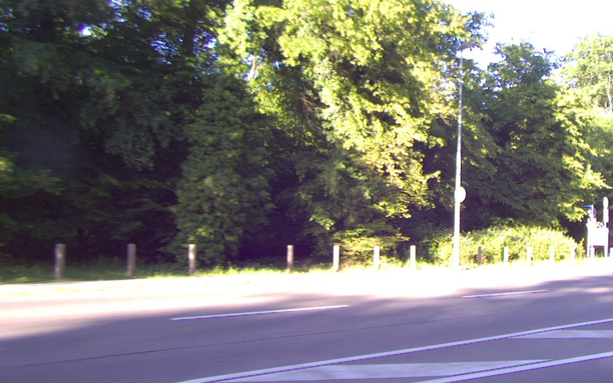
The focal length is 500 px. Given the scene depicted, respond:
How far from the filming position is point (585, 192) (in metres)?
29.5

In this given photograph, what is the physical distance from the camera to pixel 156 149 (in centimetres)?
1778

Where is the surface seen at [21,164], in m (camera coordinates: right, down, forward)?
(-9.22, -0.79, 17.98)

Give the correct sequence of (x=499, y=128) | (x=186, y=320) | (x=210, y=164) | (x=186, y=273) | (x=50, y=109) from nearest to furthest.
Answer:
(x=186, y=320) < (x=186, y=273) < (x=210, y=164) < (x=50, y=109) < (x=499, y=128)

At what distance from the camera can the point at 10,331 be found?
22.4ft

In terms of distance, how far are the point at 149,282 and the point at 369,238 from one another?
9.29 m

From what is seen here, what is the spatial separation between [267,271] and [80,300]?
7810 millimetres

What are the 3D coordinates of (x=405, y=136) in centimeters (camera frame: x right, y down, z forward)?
(360, -191, 1783)

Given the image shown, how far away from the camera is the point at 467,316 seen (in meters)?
7.98

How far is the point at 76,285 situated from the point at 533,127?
2499cm

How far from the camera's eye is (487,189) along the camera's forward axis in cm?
2773

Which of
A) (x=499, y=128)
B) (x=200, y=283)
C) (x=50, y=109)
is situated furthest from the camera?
(x=499, y=128)

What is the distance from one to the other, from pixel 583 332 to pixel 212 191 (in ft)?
39.5

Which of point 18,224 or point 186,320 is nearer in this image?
point 186,320

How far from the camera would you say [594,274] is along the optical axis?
1516cm

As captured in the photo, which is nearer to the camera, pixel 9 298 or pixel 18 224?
pixel 9 298

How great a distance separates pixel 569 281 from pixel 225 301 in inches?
385

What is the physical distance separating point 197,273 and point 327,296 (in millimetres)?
6445

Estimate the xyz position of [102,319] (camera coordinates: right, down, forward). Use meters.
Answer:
(-2.92, 1.80, 7.61)

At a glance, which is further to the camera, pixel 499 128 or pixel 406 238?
pixel 499 128

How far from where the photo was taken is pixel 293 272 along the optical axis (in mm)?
15567

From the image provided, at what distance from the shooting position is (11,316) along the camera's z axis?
7.76 m

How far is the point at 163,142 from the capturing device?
16.9 meters
